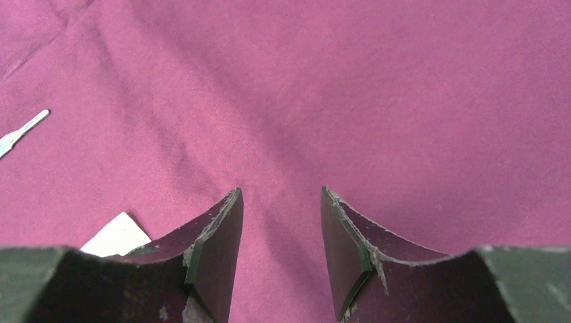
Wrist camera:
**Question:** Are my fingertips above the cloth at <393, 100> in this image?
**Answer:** no

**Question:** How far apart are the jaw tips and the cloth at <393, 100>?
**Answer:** 107 mm

